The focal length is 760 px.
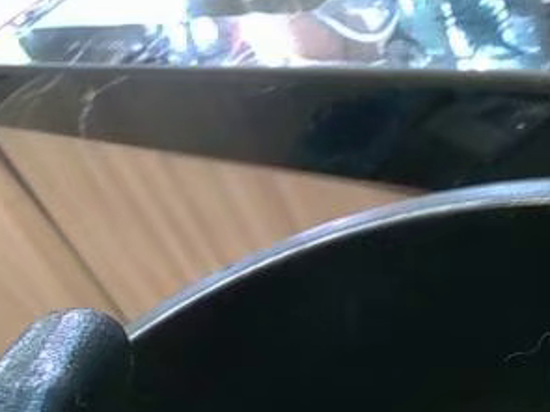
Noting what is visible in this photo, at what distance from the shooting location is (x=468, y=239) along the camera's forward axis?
0.228 m

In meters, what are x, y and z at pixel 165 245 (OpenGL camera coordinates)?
(-0.140, -0.051, -0.969)

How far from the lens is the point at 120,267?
3.789ft

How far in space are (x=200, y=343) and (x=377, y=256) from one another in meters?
0.065

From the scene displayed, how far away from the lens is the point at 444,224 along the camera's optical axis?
0.744ft

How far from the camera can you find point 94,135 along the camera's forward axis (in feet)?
2.923

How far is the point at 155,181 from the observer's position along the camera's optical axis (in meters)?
0.872

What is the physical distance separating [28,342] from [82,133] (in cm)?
84.8

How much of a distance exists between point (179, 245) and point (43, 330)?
0.858 m

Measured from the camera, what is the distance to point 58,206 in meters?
1.135

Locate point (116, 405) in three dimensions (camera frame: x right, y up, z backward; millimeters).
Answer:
(-19, -24, -90)

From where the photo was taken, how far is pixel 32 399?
71 mm

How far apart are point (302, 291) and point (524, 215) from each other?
0.074 metres

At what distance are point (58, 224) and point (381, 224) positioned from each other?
3.426 ft

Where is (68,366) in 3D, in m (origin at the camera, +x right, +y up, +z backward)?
(-0.022, -0.017, -0.079)

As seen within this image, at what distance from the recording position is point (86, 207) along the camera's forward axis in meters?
1.060

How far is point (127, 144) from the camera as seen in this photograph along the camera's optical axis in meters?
0.857
